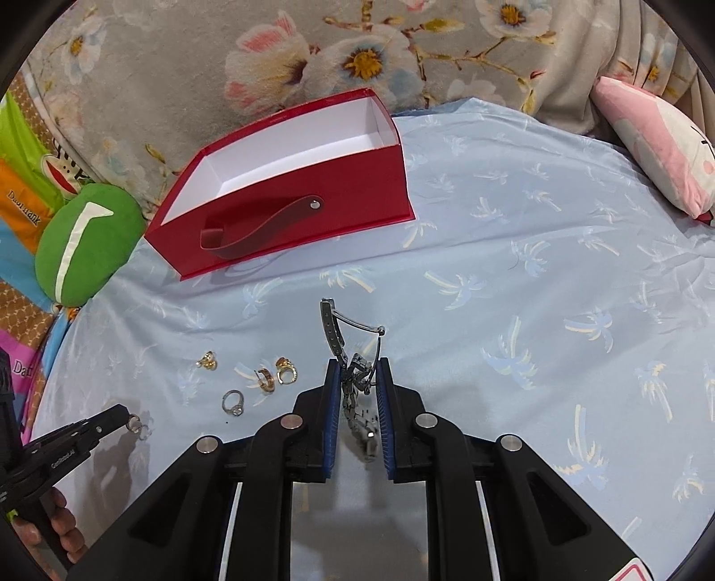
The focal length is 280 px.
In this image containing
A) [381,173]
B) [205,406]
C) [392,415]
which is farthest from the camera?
[381,173]

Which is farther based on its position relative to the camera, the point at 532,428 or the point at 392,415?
the point at 532,428

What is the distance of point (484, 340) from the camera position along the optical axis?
17.8cm

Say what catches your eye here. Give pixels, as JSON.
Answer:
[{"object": "pink pillow", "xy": [657, 143]}, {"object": "silver watch", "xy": [333, 326]}, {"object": "floral blanket", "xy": [313, 54]}]

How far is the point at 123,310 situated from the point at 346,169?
411 millimetres

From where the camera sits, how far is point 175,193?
0.336 m

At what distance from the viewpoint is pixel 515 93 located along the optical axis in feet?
1.211

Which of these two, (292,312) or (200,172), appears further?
(200,172)

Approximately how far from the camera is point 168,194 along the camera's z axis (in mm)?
318

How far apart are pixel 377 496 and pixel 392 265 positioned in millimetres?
187

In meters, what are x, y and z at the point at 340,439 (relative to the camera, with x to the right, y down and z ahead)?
(-0.012, 0.086, 0.156)

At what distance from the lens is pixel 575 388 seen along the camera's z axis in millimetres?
134

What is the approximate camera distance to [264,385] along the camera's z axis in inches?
7.64

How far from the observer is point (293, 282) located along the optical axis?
0.863ft

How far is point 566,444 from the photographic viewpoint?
115mm

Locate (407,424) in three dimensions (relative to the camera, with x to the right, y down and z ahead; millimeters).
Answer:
(14, 36, 74)

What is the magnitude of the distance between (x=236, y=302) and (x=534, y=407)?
0.902 ft

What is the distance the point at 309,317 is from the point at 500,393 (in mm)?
159
